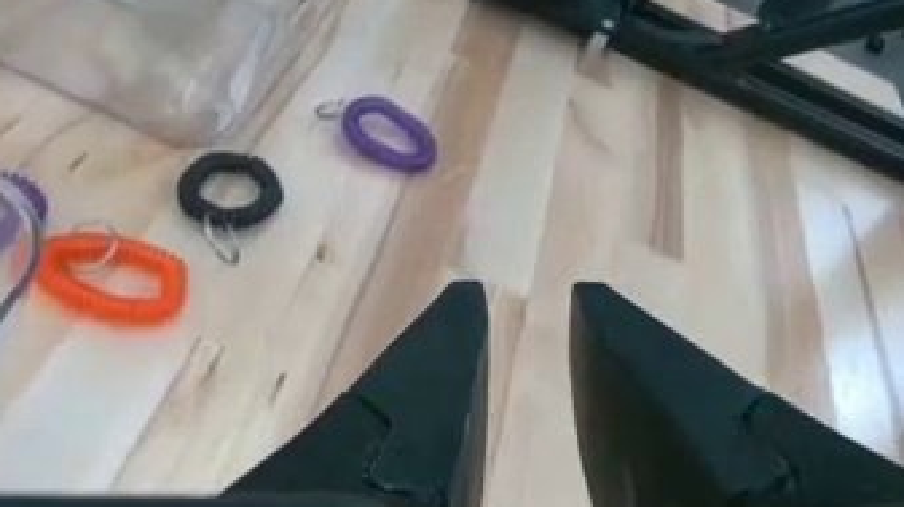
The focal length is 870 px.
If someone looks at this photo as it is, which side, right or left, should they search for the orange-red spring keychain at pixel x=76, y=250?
Left

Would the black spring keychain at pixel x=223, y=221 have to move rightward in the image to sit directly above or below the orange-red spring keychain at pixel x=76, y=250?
No

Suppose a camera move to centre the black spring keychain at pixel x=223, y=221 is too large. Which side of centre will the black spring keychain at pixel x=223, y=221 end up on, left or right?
Right

